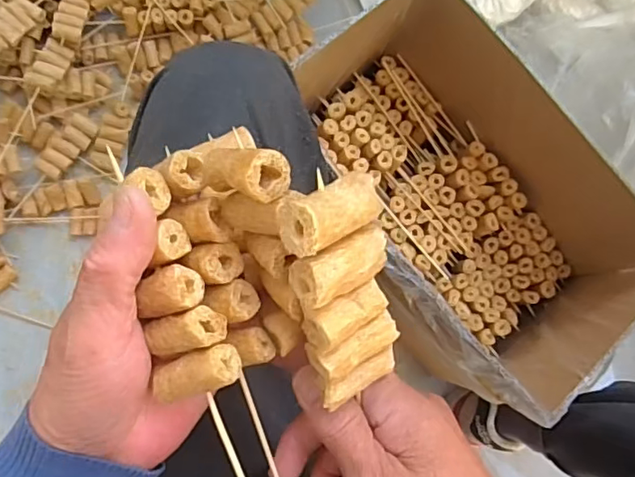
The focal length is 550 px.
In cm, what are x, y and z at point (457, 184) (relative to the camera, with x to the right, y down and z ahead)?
(16.0, -6.1, 62.2)

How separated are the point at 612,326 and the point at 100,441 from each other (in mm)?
455

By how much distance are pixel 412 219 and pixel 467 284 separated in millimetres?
103

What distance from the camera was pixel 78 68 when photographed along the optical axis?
0.772m

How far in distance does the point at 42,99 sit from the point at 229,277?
64.2 cm

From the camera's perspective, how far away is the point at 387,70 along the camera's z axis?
2.131 ft

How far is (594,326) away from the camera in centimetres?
52.7

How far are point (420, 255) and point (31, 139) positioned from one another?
0.539 m

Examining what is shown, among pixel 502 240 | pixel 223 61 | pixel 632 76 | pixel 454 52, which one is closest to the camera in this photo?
pixel 223 61

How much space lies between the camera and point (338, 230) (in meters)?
0.194

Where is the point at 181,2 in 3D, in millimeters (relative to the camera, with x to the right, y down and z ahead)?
(-189, -326, 757)

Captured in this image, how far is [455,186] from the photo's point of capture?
62.4cm

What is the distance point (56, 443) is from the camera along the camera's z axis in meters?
0.220

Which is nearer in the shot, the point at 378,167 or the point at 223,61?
the point at 223,61

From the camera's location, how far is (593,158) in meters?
0.511

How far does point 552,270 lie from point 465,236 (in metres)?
0.122

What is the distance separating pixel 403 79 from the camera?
2.136ft

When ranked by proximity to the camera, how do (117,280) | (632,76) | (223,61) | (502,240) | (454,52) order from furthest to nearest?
(632,76) → (502,240) → (454,52) → (223,61) → (117,280)

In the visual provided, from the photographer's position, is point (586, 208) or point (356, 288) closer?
point (356, 288)

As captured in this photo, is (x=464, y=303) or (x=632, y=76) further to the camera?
(x=632, y=76)

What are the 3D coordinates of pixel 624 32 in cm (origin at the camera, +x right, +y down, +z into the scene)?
(44.1, -29.6, 78.6)

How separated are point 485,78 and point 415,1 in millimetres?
106

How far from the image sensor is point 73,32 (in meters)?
0.728
